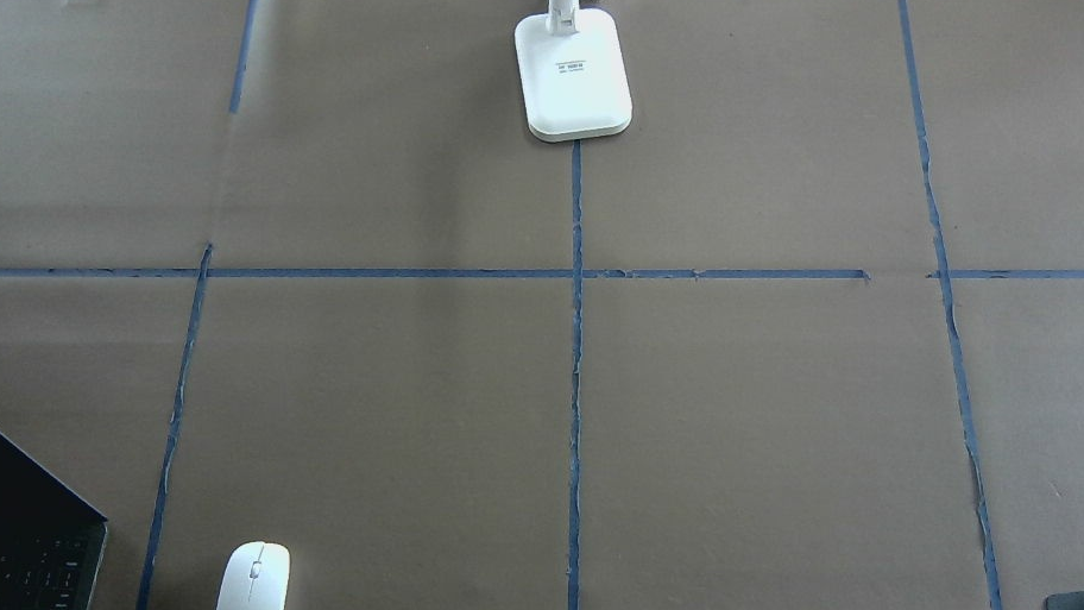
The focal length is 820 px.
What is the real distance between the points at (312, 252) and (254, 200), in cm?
10.1
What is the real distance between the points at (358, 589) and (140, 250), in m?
0.45
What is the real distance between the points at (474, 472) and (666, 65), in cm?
54.4
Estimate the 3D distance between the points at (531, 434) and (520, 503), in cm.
7.0
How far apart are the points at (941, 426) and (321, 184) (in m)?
0.72
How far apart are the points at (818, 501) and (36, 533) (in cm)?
75.6
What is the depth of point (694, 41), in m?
1.02
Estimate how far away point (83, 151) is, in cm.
94.5
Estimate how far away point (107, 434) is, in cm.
82.9
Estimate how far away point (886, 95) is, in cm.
98.5
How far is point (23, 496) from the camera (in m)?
0.80
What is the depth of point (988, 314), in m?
0.89
